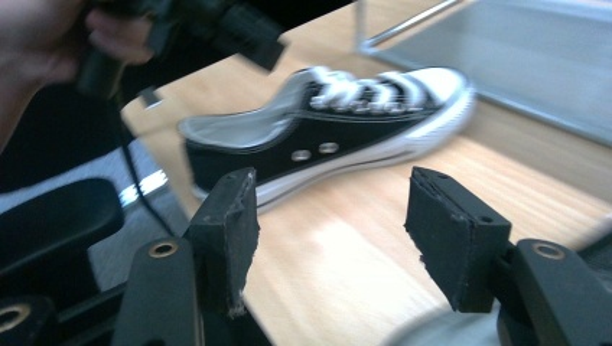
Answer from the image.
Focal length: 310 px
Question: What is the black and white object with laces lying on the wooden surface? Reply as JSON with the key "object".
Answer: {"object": "sneaker"}

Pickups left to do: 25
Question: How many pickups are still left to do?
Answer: 25 pickups

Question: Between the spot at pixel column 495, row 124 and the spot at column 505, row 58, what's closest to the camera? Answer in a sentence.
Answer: Of the spot at pixel column 495, row 124 and the spot at column 505, row 58, the lower depth value goes to the spot at pixel column 495, row 124.

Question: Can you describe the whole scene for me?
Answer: A black and white low-top sneaker lies on a light wooden tabletop, with two dark gripper jaws in the foreground. A hand holding a dark device is at the upper left, and part of a metal-framed object sits at the upper right. A grey floor shows past the table's edge on the left.

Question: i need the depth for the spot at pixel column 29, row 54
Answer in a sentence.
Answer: The spot at pixel column 29, row 54 sits 24.3 centimeters from the camera.

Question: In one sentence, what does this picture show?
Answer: A gripper's dark jaws are open in front of a black and white sneaker on a wooden table, with someone's hand holding a dark device nearby.

